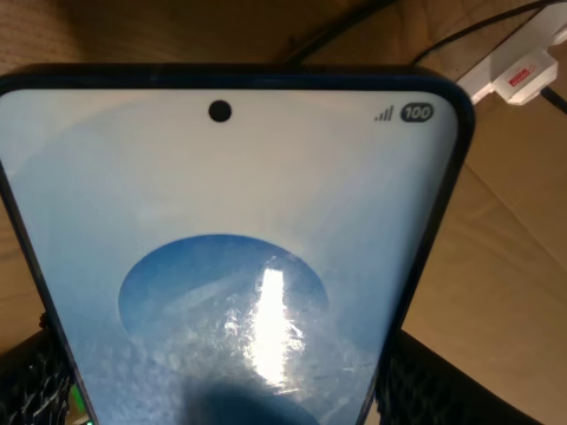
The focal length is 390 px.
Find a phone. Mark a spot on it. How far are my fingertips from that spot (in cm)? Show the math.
Where the fingertips would meet: at (225, 349), depth ≈ 9.5 cm
Phone: at (227, 193), depth ≈ 6.6 cm
Ahead = object depth − fingertip depth = 6.6 − 9.5 = -2.9 cm
Right of the fingertips ≈ 0.1 cm
Down from the fingertips ≈ -3.7 cm
Total distance = √(ahead² + right² + down²) = √((-2.9)² + 0.1² + (-3.7)²) = 4.7 cm
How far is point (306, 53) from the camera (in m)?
0.20
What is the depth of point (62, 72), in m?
0.06
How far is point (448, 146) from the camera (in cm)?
6.0
